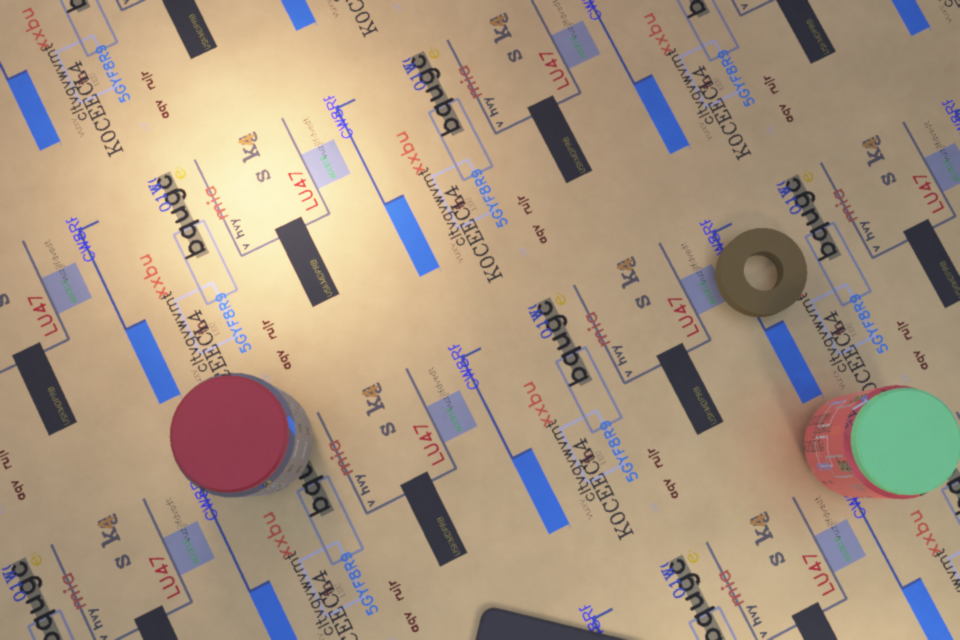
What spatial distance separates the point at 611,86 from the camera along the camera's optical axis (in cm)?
104.2

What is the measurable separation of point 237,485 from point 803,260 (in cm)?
47.9

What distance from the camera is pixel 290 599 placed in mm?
982

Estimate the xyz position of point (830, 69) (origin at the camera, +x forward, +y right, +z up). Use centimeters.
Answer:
(105.0, 29.2, 20.9)

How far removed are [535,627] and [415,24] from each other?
498mm

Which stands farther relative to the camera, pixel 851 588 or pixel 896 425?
pixel 851 588

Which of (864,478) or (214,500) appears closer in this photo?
(864,478)

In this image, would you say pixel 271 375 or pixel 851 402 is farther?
pixel 271 375

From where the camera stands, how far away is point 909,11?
1.058m

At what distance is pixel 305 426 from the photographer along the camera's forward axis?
946mm

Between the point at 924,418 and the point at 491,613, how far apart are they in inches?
13.97

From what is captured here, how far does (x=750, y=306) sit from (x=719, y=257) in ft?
0.159

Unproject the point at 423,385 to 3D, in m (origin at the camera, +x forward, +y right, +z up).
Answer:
(1.006, -0.045, -0.052)

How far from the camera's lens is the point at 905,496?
35.38 inches

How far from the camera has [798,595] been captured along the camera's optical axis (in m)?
0.993

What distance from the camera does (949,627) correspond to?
99.4 cm

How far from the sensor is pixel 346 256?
1.018 metres

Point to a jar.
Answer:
[883,443]
